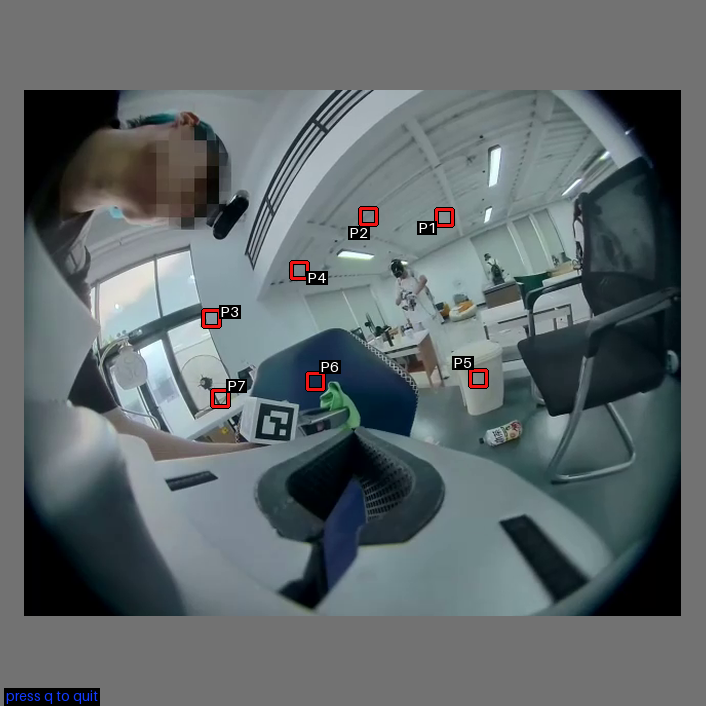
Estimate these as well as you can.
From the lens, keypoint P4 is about 3.31 meters away.
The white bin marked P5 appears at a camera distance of 0.74 meters.
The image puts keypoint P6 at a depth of 0.36 meters.
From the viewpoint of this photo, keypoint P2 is 2.31 meters away.
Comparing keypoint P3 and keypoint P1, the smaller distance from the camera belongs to keypoint P3.
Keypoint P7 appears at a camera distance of 2.54 meters.
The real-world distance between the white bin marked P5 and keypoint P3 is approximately 4.09 meters.
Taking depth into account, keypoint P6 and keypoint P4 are 3.76 meters apart.
